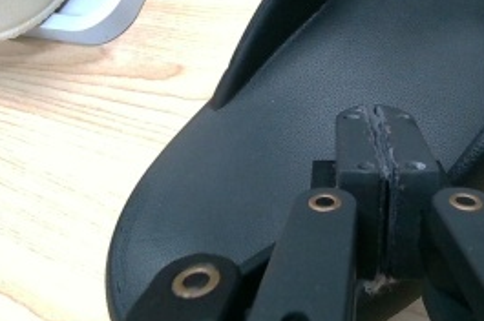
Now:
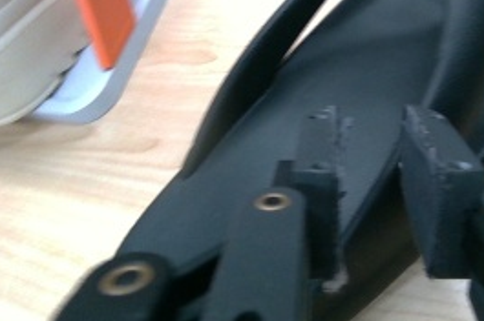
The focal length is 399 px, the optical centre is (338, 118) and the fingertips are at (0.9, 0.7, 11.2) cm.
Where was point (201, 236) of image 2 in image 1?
[236, 179]
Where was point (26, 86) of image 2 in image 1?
out of view
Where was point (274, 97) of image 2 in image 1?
[331, 14]
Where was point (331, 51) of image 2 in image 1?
out of view
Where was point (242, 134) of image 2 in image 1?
[289, 58]
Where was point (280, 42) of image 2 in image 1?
out of view
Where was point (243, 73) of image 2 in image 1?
out of view
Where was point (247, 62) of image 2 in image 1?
out of view
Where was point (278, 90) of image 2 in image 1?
[336, 6]
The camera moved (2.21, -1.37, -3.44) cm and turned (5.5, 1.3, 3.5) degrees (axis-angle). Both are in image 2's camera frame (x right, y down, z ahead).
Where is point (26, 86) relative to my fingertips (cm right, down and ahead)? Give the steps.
Match in image 1: out of view, so can't triangulate
Depth ≈ 22.5 cm
Right of the camera ≈ -17.8 cm
Down from the camera ≈ -1.8 cm
Offset = (right, down, depth) − fingertips = (-17.8, -1.8, 22.5) − (0.9, 0.7, 11.2) = (-18.7, -2.5, 11.3) cm
Is that point where the fingertips would close? no
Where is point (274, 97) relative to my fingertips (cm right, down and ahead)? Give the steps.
Match in image 1: (331, 14)
Lens distortion: small
With the camera's turn undone = (331, 14) rotated by (-5.5, -1.3, -3.5) degrees = (317, 55)
Shift in x = 317 − 274 = 43 px
Pixels from centre = 317 − 338 = -21 px
Depth = (focal length × move right − pixels from centre × move ahead) / shift = (399 × 2.21 − (-21) × (-3.44)) / 43 = (881.79 − 72.24) / 43 = 809.55 / 43 = 18.8 cm
Right of the camera = (x − centre x) × depth / focal length = (274 − 338) × 18.8 / 399 = -3.0 cm
Down from the camera = (y − centre y) × depth / focal length = (97 − 118) × 18.8 / 399 = -1.0 cm
Offset = (right, down, depth) − fingertips = (-3.0, -1.0, 18.8) − (0.9, 0.7, 11.2) = (-3.9, -1.7, 7.6) cm
Is that point where the fingertips would close? no
